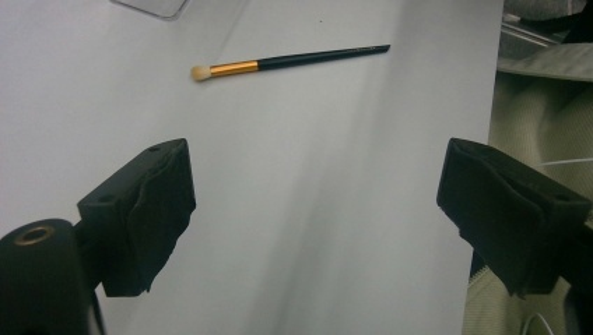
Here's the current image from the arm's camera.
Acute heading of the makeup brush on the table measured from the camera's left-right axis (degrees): 14
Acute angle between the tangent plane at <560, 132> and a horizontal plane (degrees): 79
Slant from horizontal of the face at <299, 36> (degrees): 0
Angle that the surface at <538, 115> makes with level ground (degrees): 13
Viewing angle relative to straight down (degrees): 20
